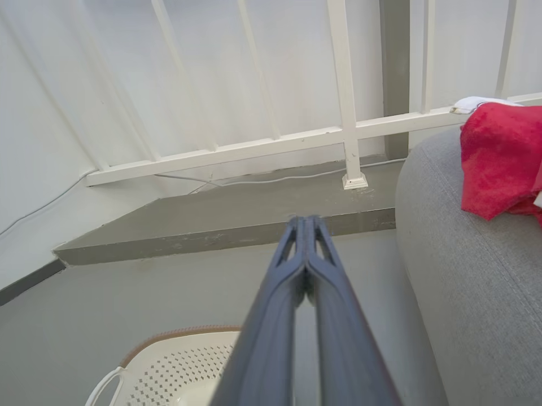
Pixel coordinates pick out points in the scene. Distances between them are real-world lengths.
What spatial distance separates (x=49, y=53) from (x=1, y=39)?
0.106 m

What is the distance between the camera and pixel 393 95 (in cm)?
86.5

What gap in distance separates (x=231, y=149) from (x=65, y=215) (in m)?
0.619

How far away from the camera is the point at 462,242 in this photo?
28.6 cm

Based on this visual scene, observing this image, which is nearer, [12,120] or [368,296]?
[368,296]

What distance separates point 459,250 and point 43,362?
0.927m

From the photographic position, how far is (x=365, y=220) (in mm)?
743

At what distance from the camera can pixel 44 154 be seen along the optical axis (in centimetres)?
87.2

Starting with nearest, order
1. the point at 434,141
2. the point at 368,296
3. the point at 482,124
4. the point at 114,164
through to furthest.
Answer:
the point at 482,124 < the point at 434,141 < the point at 368,296 < the point at 114,164

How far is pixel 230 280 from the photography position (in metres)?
0.752

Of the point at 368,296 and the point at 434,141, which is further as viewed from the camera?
the point at 368,296

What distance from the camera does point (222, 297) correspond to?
71.2 cm

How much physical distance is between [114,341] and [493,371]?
2.502 ft

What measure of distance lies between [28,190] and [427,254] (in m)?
1.090

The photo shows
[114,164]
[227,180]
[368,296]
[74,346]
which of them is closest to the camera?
[368,296]

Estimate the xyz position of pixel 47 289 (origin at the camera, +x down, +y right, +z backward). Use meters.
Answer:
(0.282, -0.725, -0.935)

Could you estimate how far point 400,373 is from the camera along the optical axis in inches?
17.81

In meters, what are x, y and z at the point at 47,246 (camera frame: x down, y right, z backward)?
(0.145, -0.746, -0.968)

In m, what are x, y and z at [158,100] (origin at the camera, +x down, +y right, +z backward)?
(-0.376, -0.407, -1.039)

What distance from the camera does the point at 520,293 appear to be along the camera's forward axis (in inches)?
8.30

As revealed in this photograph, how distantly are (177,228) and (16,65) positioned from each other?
0.613 m

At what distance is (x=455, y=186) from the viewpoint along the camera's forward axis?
1.090 feet

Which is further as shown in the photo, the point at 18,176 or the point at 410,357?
the point at 18,176
